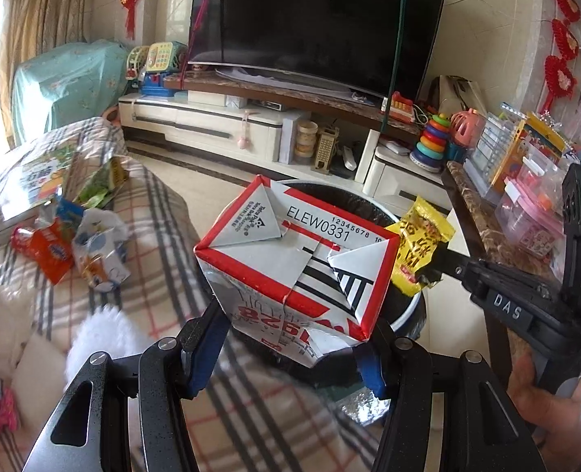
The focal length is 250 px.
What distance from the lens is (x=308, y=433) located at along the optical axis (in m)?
0.131

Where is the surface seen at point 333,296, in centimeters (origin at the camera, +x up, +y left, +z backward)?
(-1.4, -1.0, -5.8)

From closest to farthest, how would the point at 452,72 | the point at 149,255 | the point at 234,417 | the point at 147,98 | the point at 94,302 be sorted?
1. the point at 234,417
2. the point at 94,302
3. the point at 149,255
4. the point at 452,72
5. the point at 147,98

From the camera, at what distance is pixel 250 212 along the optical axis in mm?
67

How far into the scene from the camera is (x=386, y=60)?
0.810 meters

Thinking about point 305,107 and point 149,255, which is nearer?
point 149,255

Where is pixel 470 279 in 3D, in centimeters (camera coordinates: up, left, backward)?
(-2.8, -11.4, -12.7)

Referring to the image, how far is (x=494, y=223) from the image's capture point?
0.425 meters

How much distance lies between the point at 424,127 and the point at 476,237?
2.143ft

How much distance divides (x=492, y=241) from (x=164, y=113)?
1491 millimetres

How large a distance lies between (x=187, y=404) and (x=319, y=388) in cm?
10.0

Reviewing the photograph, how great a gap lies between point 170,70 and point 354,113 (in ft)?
3.484

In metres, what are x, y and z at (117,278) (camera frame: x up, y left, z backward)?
(-0.035, 0.140, -0.168)

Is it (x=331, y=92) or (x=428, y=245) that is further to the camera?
(x=331, y=92)

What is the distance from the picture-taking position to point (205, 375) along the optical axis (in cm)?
7.5

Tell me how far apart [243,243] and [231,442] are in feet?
0.477

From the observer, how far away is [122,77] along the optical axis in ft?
3.670

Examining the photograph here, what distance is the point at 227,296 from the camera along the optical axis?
77mm

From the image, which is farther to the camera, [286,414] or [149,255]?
[149,255]

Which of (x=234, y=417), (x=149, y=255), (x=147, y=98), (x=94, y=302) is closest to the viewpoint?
(x=234, y=417)

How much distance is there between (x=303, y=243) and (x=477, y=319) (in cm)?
55.9

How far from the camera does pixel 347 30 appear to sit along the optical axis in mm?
788

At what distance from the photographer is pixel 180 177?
1.149m
